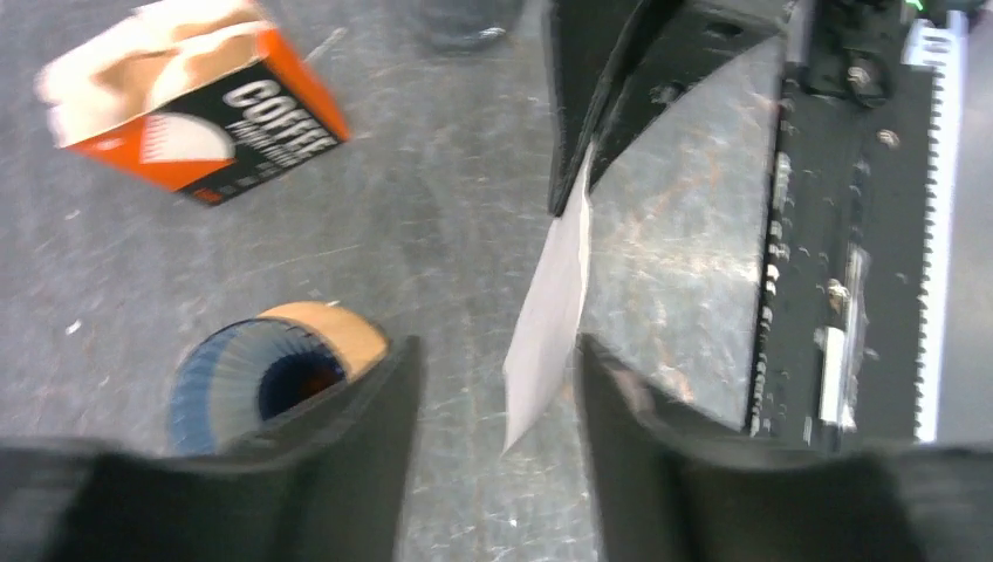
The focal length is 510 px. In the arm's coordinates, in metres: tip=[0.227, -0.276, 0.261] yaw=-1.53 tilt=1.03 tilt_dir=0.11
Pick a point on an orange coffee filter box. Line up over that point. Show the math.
Orange coffee filter box: at (187, 98)
Going straight down, the gripper lands at: (537, 352)
Offset right in the image ≈ -0.202 m
Offset up in the image ≈ 0.151 m
Image right, in the arm's axes = (cos(yaw), sin(yaw)) = (cos(-1.53), sin(-1.53)) = (0.041, -0.999)
Image up, in the arm's axes = (-sin(yaw), cos(yaw)) = (0.999, 0.041)
Move = offset right * image right + offset up * image up = -0.202 * (0.041, -0.999) + 0.151 * (0.999, 0.041) = (0.143, 0.208) m
New position = tip + move = (0.227, -0.276) + (0.143, 0.208) = (0.370, -0.068) m
Length of the move = sqrt(0.143^2 + 0.208^2) = 0.252 m
Lined up before moving (within 0.02 m)? 0.252 >= 0.02, so no
